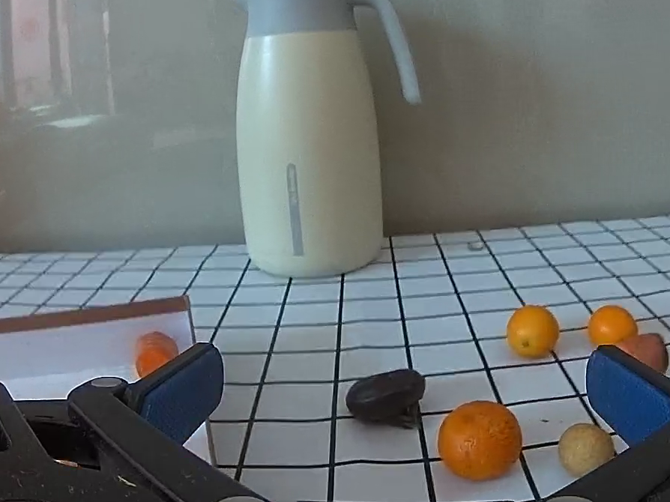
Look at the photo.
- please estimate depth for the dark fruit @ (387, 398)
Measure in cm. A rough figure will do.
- approx. 28cm
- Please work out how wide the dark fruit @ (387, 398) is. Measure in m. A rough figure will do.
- approx. 0.04m
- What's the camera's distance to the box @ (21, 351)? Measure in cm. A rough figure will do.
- approx. 31cm
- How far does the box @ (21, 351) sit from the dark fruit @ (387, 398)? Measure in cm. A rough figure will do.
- approx. 25cm
